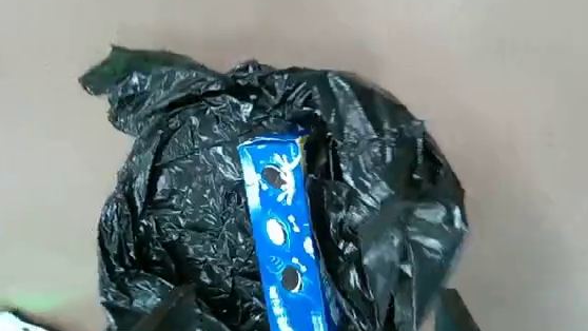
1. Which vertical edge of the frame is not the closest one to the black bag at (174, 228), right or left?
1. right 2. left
1
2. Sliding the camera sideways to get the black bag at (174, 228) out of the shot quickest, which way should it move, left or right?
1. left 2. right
2
